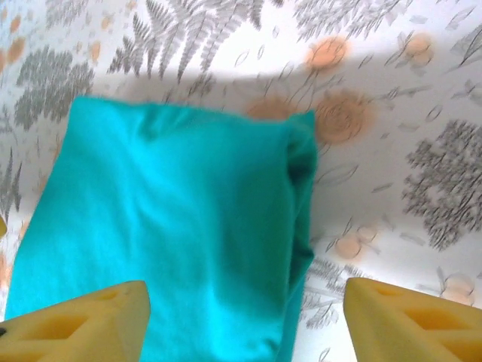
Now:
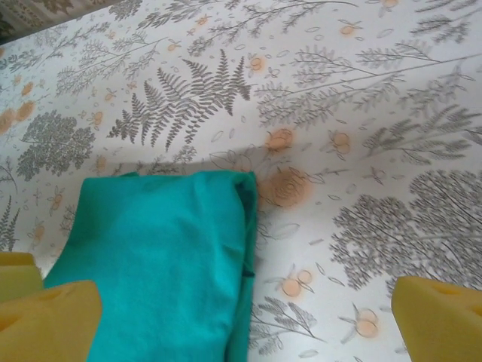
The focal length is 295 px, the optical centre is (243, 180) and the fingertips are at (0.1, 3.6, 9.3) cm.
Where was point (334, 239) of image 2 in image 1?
[408, 184]
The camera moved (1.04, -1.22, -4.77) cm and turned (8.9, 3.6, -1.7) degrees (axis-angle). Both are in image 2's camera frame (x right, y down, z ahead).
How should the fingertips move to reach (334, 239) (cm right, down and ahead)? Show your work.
Same point in image 1: (408, 184)
Lens distortion: small
With the camera's turn undone = (408, 184) rotated by (-8.9, -3.6, 1.7) degrees = (386, 234)
Shift in x = 386 - 334 = 52 px
Pixels from centre = 386 - 243 = 143 px
Depth = (focal length × move right - pixels from centre × move ahead) / shift = (295 × 1.04 - 143 × (-4.77)) / 52 = (306.8 - (-682.11)) / 52 = 988.91 / 52 = 19.0 cm
Right of the camera = (x - centre x) × depth / focal length = (334 - 243) × 19.0 / 295 = 5.9 cm
Down from the camera = (y - centre y) × depth / focal length = (239 - 180) × 19.0 / 295 = 3.8 cm
Offset = (right, down, depth) - fingertips = (5.9, 3.8, 19.0) - (0.1, 3.6, 9.3) = (5.8, 0.2, 9.7) cm
Would closing now pinch that exact spot? no
